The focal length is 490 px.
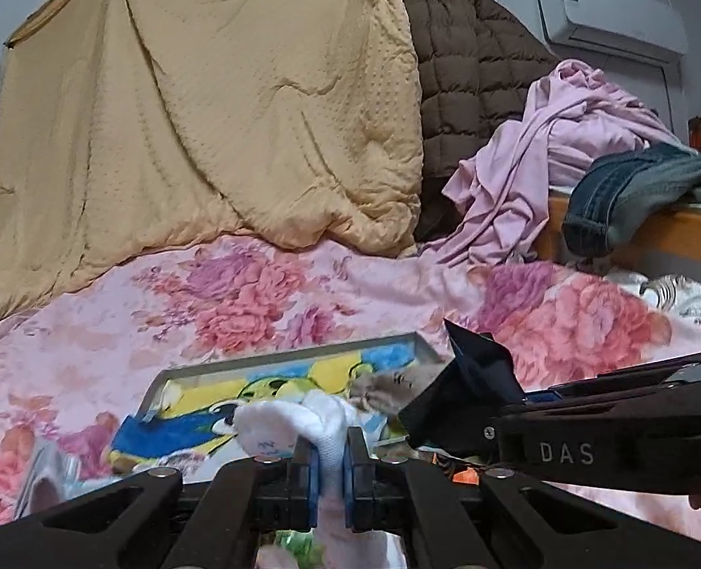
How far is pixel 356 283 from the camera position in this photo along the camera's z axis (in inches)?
33.38

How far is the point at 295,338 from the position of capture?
28.94 inches

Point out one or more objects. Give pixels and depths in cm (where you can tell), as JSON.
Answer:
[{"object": "white sock", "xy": [290, 424], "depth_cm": 13.8}, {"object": "brown padded jacket", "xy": [475, 58], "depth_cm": 98.8}, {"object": "bright cartoon cloth", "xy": [261, 388]}, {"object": "yellow quilt", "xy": [209, 90], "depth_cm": 115.6}, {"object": "floral bedspread", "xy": [261, 298], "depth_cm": 83.4}]

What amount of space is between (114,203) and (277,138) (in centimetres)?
42.5

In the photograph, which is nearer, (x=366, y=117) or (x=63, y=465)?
(x=63, y=465)

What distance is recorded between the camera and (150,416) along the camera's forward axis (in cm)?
49.9

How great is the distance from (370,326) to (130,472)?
0.440 m

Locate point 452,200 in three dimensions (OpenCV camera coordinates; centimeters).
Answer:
(22.4, -18.7, 104.8)

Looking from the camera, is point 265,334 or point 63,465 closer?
point 63,465

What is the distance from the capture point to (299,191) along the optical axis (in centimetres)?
102.5

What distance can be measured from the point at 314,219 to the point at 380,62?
0.394 metres

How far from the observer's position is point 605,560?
0.058 meters

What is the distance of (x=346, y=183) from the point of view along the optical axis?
106.8cm

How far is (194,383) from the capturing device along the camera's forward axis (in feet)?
2.019

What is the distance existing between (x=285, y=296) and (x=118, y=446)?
1.453 ft

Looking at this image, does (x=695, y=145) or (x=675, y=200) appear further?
(x=695, y=145)

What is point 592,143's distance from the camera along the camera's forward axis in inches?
29.69

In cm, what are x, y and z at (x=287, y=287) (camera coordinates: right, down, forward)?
(-11.1, 0.4, 84.9)
